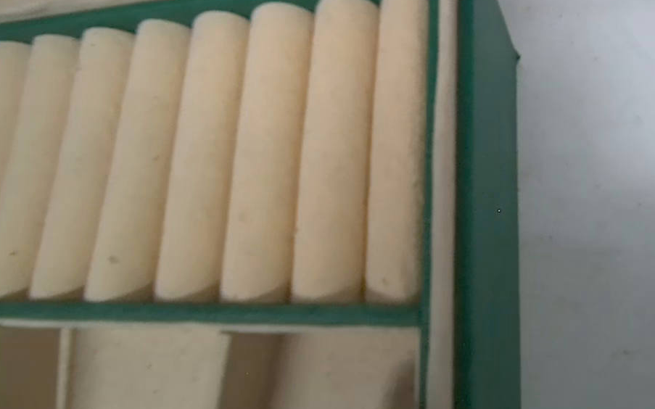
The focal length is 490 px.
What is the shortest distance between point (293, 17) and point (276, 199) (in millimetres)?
38

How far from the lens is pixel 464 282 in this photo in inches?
3.30

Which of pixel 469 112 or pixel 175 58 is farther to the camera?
pixel 175 58

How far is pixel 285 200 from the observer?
106 mm

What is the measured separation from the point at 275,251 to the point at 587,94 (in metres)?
0.10

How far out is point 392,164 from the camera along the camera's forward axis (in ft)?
0.31

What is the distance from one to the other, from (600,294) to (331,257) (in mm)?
78

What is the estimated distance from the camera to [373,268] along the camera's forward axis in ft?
0.31

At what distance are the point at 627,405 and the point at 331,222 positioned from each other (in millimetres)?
91

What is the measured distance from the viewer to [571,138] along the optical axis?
0.428 ft

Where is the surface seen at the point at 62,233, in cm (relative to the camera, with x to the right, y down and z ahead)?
(-5.4, 0.5, 12.9)

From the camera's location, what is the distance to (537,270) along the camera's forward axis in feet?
0.43

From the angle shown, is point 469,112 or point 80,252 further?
point 80,252

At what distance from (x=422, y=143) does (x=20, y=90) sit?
110mm

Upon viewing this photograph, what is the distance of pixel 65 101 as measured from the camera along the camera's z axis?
0.465 feet

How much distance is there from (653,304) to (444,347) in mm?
74

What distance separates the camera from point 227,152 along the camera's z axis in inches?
4.54

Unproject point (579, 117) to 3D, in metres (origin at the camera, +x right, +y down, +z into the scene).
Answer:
(0.074, -0.024, 0.130)

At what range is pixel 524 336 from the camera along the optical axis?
130 mm

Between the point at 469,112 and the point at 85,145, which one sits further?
the point at 85,145

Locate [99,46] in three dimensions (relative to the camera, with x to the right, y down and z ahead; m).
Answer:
(-0.052, -0.037, 0.138)
